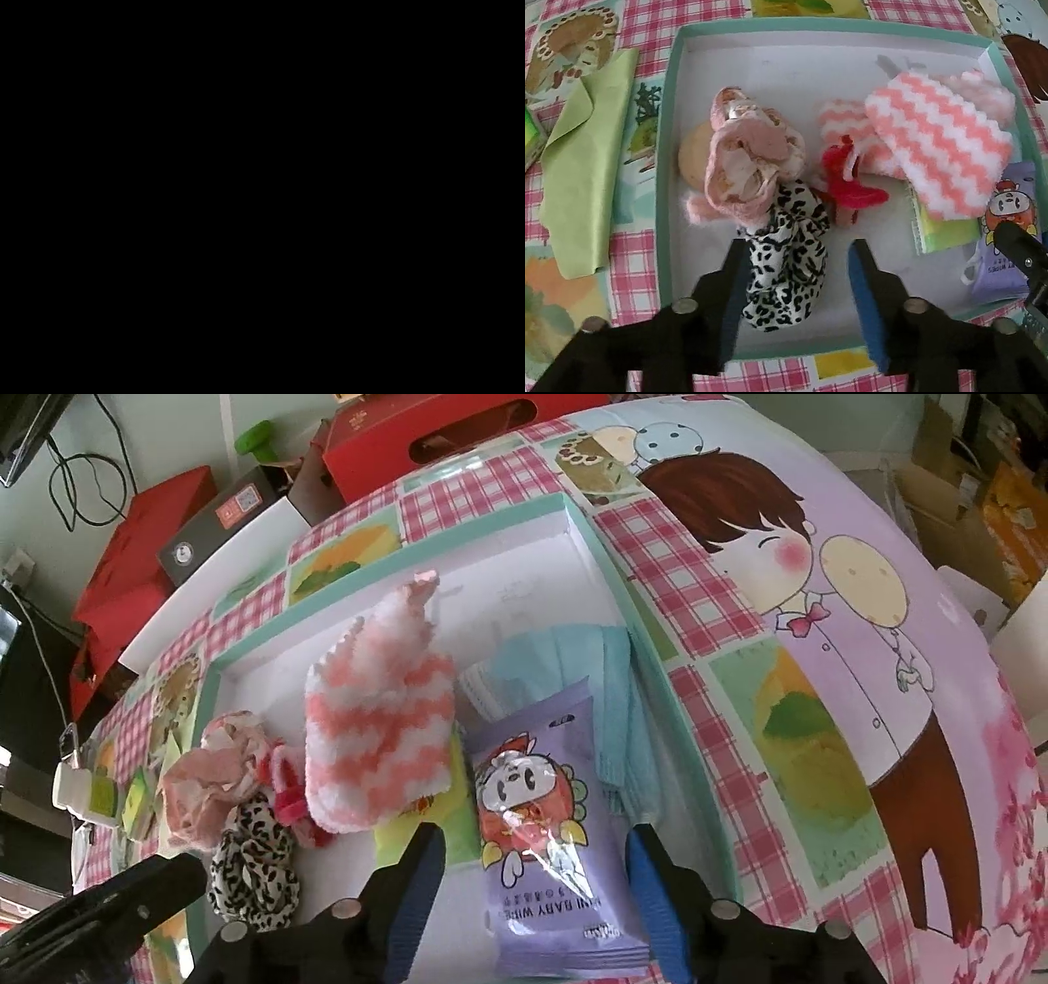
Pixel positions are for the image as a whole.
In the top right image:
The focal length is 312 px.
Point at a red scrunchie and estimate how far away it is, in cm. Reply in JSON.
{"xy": [849, 185], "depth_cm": 18.1}
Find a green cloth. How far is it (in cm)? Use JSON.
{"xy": [585, 164], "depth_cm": 19.7}
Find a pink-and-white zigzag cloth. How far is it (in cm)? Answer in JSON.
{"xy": [940, 135], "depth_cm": 16.8}
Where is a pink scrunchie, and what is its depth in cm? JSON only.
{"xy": [747, 164], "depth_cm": 15.8}
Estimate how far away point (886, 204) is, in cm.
20.8
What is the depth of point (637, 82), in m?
0.224
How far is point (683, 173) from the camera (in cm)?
19.0
